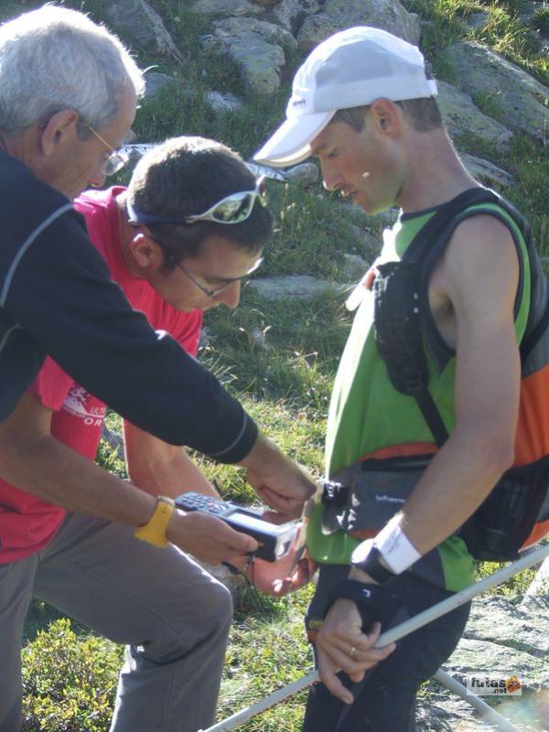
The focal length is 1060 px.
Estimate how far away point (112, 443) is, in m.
5.551
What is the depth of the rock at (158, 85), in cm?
1003.1
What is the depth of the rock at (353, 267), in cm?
846.9
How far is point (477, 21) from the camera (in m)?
13.203
